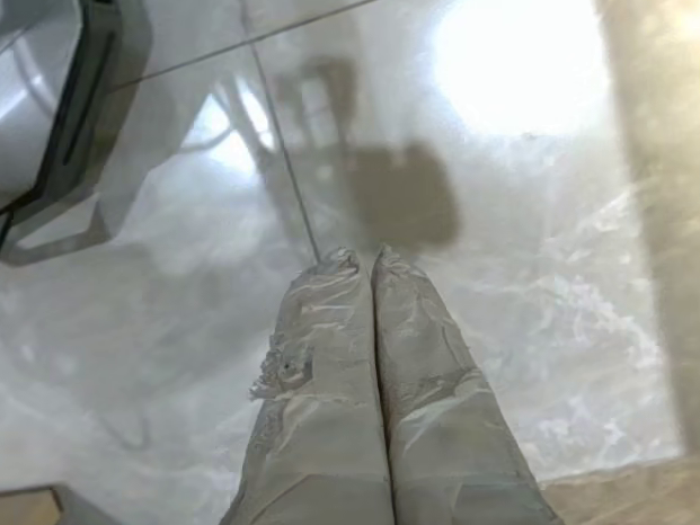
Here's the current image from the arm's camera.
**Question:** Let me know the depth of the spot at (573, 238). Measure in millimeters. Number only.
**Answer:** 790

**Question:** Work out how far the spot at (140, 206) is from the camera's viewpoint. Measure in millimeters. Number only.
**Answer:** 835

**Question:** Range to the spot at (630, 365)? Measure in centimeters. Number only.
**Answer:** 81.6

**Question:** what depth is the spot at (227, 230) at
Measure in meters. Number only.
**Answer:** 0.830

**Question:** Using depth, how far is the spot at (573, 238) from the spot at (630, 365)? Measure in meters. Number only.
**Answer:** 0.161

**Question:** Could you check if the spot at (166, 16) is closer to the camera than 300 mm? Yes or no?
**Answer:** No.

